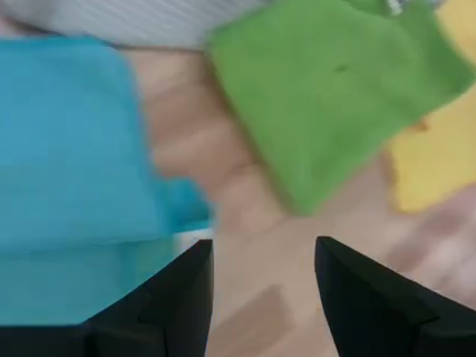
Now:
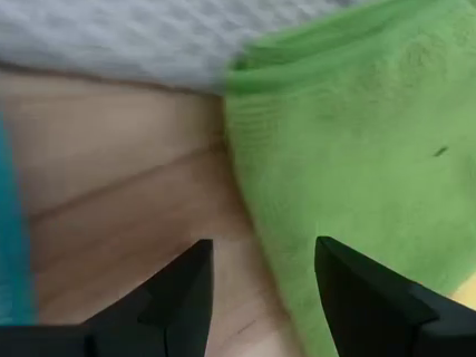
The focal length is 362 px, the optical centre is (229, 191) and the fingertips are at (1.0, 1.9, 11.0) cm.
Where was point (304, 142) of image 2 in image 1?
[248, 70]
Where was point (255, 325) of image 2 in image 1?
[245, 167]
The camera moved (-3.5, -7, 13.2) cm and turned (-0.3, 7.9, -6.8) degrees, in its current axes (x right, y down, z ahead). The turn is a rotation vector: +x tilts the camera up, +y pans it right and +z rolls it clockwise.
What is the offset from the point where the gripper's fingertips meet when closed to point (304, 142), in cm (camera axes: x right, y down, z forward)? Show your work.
In image 1: (248, 70)
Lens distortion: small
Without the rotation = (248, 70) rotated by (0.3, -7.9, 6.8) degrees = (212, 68)
Parallax in x = 212 - 304 = -92 px
Pixels from centre = 212 - 229 = -17 px
Depth = (focal length * move right - pixels from centre * move ahead) / parallax = (362 * (-3.5) - (-17) * 13.2) / (-92) = (-1267 - (-224.4)) / (-92) = -1042.6 / (-92) = 11.3 cm
Right of the camera = (x - centre x) * depth / focal length = (304 - 229) * 11.3 / 362 = 2.3 cm
Down from the camera = (y - centre y) * depth / focal length = (142 - 191) * 11.3 / 362 = -1.5 cm
From the fingertips = (right, down, depth) - fingertips = (2.3, -1.5, 11.3) - (1.0, 1.9, 11.0) = (1.3, -3.4, 0.3) cm
Would closing now pinch that exact spot? no
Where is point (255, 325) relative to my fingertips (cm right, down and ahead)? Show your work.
In image 1: (245, 167)
Lens distortion: small
Without the rotation = (245, 167) rotated by (0.3, -7.9, 6.8) degrees = (198, 164)
Parallax in y = 164 - 325 = -161 px
Pixels from centre = 164 - 191 = -27 px
Depth = (focal length * move down - pixels from centre * move ahead) / parallax = (362 * (-7) - (-27) * 13.2) / (-161) = (-2534 - (-356.4)) / (-161) = -2177.6 / (-161) = 13.5 cm
Right of the camera = (x - centre x) * depth / focal length = (255 - 229) * 13.5 / 362 = 1.0 cm
Down from the camera = (y - centre y) * depth / focal length = (325 - 191) * 13.5 / 362 = 5.0 cm
From the fingertips = (right, down, depth) - fingertips = (1.0, 5.0, 13.5) - (1.0, 1.9, 11.0) = (0.0, 3.1, 2.5) cm
Would closing now pinch that exact spot? no
